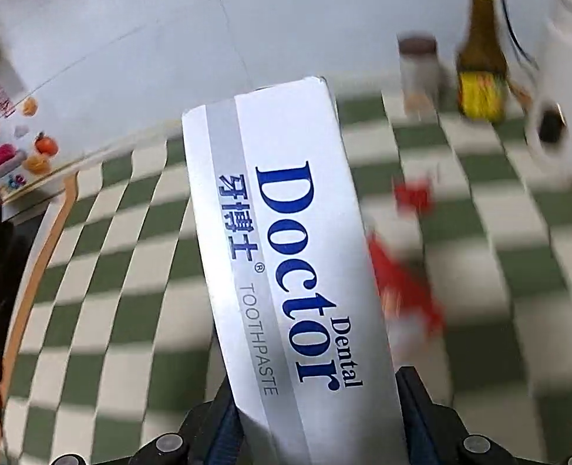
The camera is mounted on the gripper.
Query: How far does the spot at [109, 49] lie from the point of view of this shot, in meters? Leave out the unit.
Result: 0.472
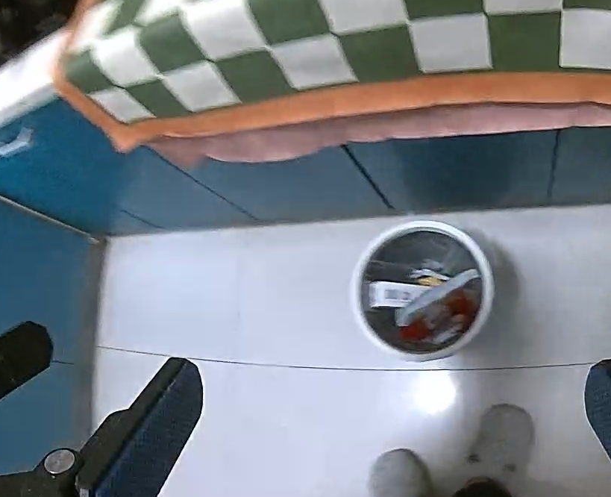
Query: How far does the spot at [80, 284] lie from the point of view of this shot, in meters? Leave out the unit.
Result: 1.367
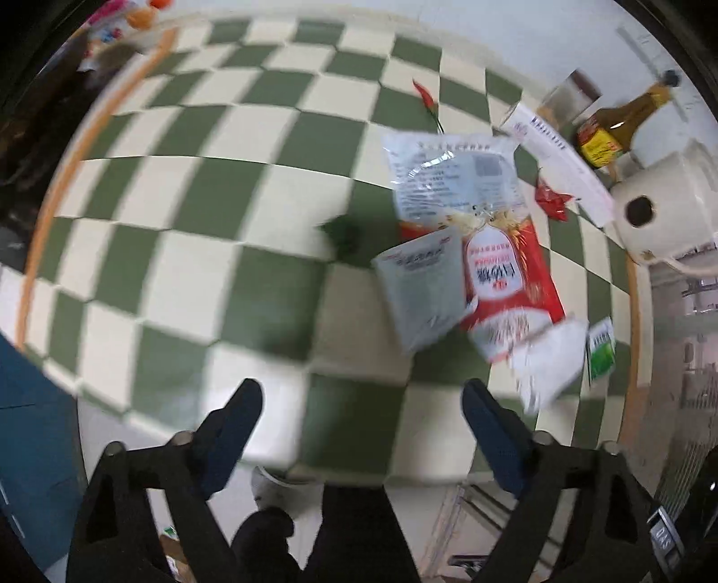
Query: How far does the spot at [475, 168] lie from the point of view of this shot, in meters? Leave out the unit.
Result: 0.209
